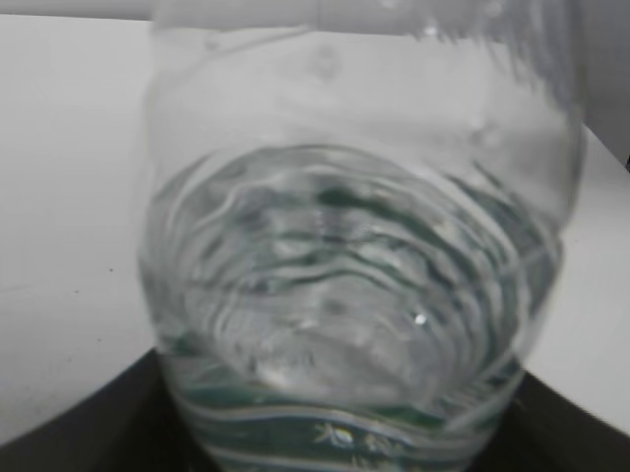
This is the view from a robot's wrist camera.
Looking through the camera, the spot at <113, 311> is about 16.7 cm away.
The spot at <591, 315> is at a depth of 19.4 cm.
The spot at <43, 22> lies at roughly 35.2 cm from the camera.
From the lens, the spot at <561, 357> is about 17.5 cm away.
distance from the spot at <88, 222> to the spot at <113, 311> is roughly 5.3 cm
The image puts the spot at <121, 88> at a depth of 29.3 cm.
